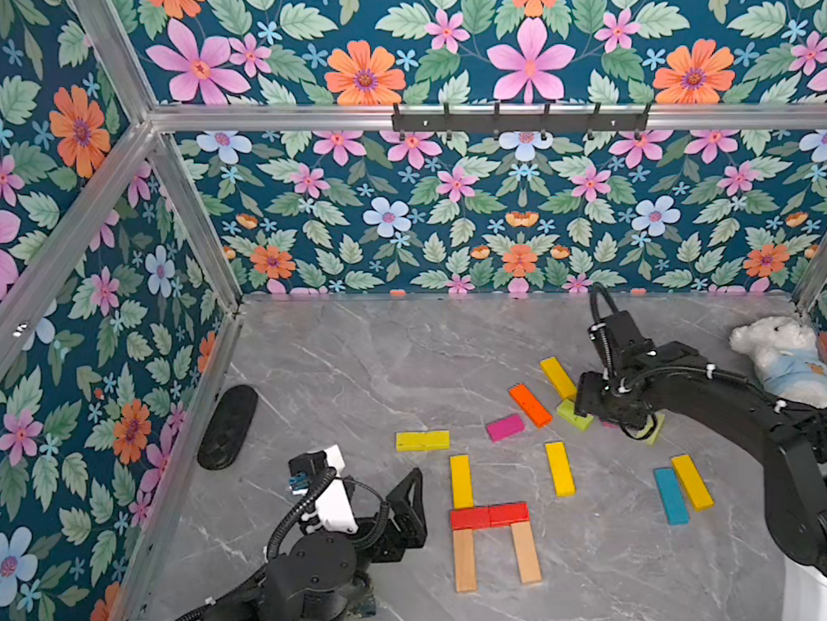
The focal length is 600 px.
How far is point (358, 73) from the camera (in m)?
0.91
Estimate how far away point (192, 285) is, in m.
1.14
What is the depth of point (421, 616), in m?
0.85
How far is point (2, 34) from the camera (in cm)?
69.6
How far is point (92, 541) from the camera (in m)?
0.86
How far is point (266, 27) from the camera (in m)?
0.85
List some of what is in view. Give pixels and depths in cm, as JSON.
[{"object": "black hook rail", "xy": [547, 121], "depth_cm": 93.8}, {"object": "yellow flat block", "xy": [439, 440], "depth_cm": 101.0}, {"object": "horizontal aluminium frame bar", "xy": [158, 117], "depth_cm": 95.1}, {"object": "black oval case", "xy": [230, 422], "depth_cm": 100.6}, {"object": "teal blue block", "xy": [676, 509], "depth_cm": 94.0}, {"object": "long orange block", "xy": [519, 392], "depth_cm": 107.4}]
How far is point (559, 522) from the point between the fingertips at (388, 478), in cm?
33.1
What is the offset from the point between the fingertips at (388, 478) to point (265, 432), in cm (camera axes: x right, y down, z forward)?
-26.3, -1.1, 31.5
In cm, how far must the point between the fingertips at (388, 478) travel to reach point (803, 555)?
44.1
